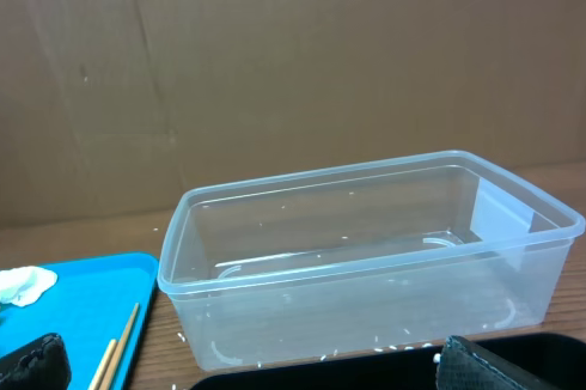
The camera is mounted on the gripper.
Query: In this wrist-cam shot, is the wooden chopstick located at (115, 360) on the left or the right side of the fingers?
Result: left
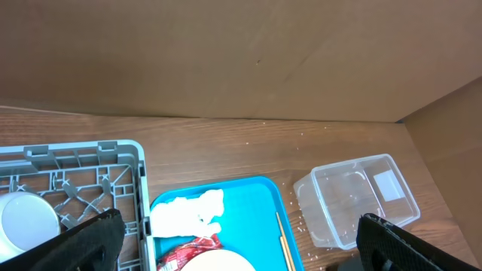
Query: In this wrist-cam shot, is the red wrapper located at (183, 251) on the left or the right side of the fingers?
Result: left
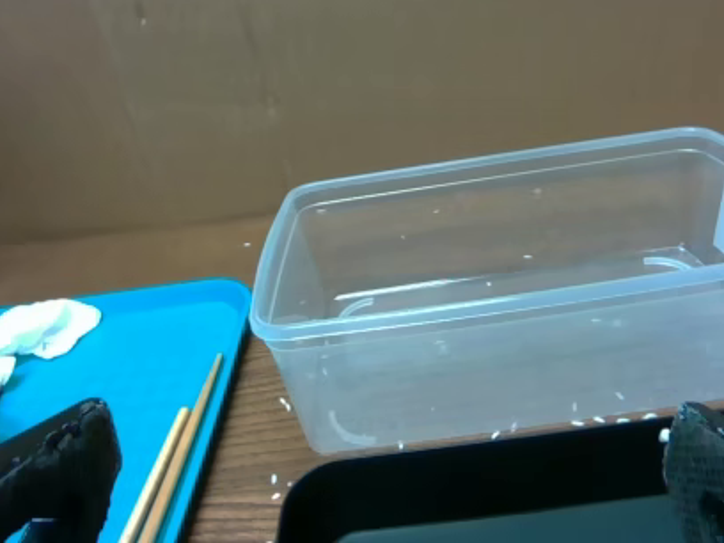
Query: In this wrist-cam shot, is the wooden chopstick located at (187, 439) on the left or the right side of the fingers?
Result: left
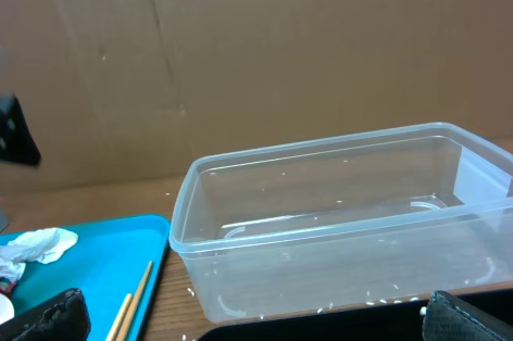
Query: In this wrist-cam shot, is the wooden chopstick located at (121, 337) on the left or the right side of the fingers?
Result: left
